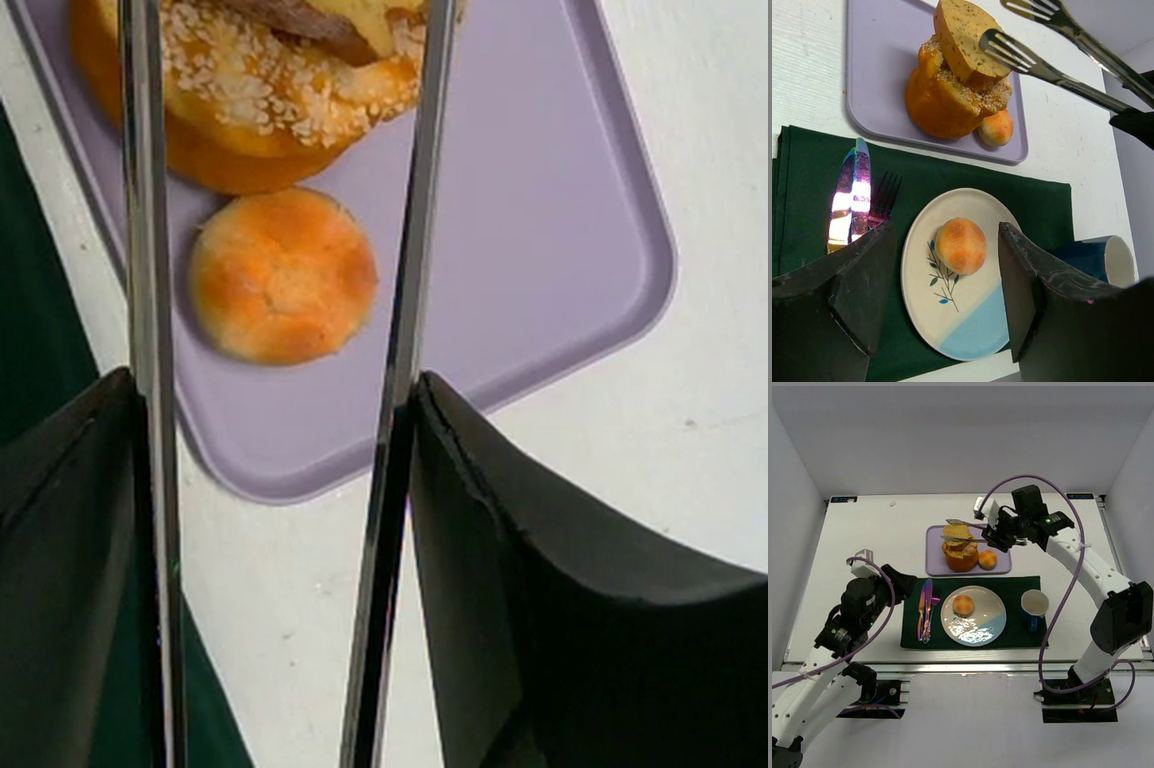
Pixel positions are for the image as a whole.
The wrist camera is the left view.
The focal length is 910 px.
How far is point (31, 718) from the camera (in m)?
0.090
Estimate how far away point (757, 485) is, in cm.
42.9
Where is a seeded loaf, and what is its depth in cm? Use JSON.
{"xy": [243, 70], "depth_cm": 24.7}
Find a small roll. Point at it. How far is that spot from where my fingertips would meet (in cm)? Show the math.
Where the fingertips would meet: at (274, 392), depth ≈ 14.9 cm
Small roll: at (282, 273), depth ≈ 31.6 cm
Ahead = object depth − fingertip depth = 31.6 − 14.9 = 16.7 cm
Right of the fingertips ≈ -0.4 cm
Down from the fingertips ≈ -2.3 cm
Distance = √(ahead² + right² + down²) = √(16.7² + (-0.4)² + (-2.3)²) = 16.9 cm
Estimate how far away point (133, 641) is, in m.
0.326
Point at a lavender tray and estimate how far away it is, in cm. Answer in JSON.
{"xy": [567, 186], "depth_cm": 38.8}
